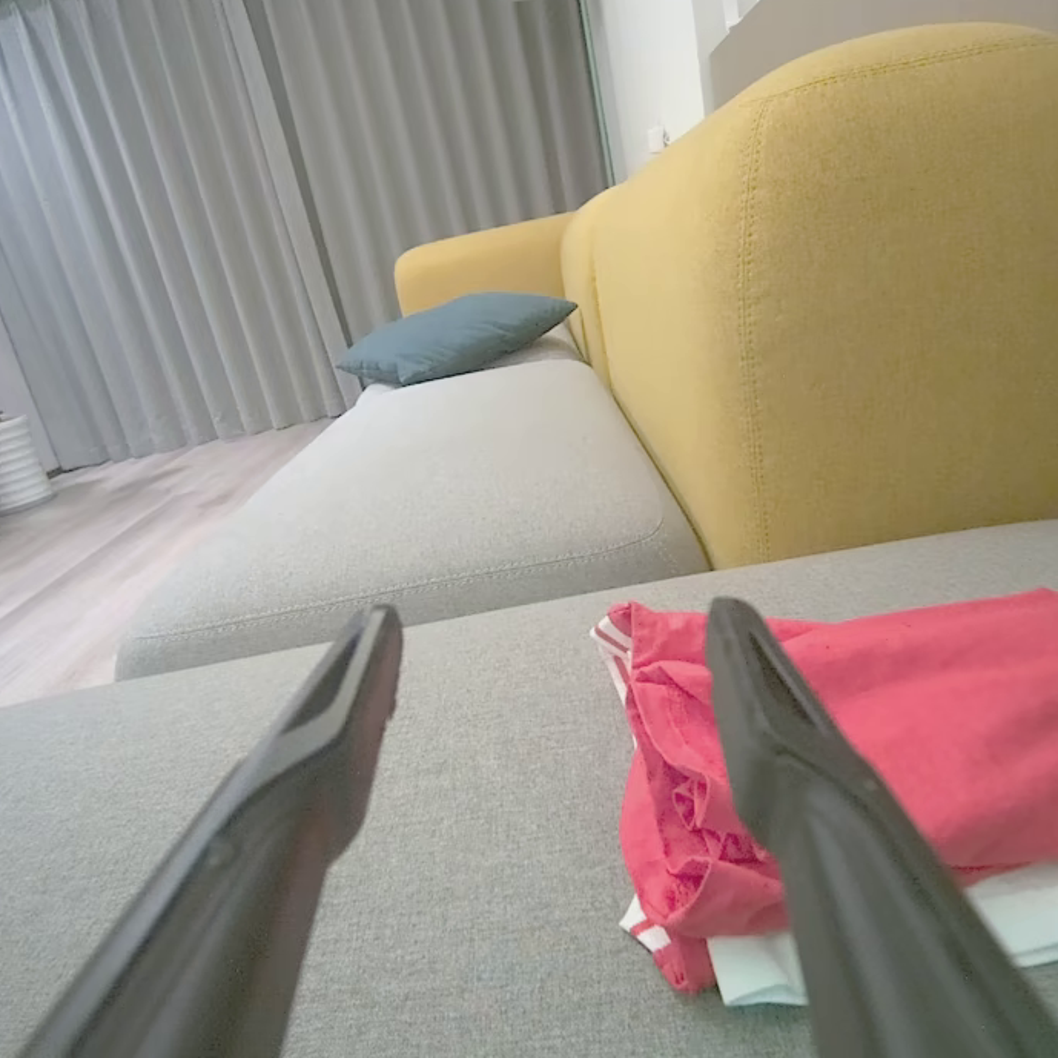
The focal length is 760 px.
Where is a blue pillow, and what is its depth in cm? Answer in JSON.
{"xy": [443, 341], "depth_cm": 170.1}
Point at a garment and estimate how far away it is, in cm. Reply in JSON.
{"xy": [1057, 748], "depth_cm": 23.0}
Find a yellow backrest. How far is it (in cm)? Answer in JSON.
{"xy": [859, 277], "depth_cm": 51.1}
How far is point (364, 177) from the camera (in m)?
3.486
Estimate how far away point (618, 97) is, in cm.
277.9
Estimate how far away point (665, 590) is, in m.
0.475
